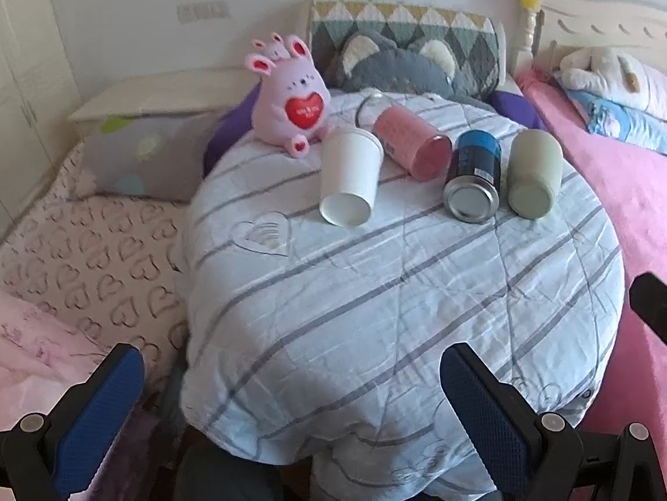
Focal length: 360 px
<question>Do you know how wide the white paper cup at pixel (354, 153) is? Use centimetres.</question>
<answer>6.0 cm</answer>
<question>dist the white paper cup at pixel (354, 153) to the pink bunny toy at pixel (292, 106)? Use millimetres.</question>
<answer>140 mm</answer>
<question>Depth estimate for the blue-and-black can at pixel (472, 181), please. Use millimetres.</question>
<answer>339 mm</answer>
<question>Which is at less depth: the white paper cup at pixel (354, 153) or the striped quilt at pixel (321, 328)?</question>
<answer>The striped quilt</answer>
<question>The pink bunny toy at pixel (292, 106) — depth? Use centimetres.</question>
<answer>45.6 cm</answer>
